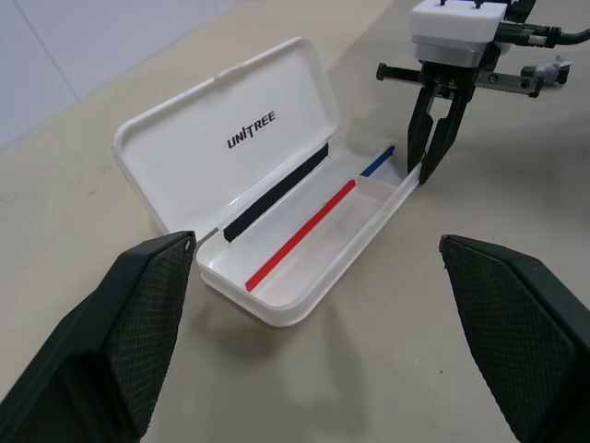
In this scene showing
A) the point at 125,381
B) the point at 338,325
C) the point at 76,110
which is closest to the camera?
the point at 125,381

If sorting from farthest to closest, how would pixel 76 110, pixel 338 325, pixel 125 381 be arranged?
pixel 76 110 → pixel 338 325 → pixel 125 381

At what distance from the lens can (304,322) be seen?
21.6 centimetres

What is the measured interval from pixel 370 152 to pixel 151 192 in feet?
0.603

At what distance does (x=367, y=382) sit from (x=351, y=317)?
0.038 meters

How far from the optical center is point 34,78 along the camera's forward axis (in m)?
0.511

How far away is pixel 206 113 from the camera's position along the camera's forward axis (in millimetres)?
235

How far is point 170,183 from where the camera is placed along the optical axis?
0.228m

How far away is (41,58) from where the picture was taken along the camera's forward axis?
51.1 cm

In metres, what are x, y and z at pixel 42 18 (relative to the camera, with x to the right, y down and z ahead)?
(-0.346, -0.282, 0.500)

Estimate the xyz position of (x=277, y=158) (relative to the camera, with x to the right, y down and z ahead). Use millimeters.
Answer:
(-13, -51, 287)

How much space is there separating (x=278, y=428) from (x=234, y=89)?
205 mm

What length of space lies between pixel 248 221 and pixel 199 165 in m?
0.058

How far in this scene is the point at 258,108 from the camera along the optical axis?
0.868 feet

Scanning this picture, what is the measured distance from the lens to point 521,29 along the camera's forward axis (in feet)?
0.696

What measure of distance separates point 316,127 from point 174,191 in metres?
0.137

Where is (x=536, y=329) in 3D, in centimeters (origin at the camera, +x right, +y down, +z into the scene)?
(4.4, 1.9, 6.5)

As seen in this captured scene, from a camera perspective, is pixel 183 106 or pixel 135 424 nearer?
pixel 135 424

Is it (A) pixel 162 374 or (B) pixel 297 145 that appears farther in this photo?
(B) pixel 297 145

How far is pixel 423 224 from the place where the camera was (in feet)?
0.823

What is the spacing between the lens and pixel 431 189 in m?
0.275

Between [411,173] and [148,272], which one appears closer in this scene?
[148,272]

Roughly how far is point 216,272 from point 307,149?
132mm
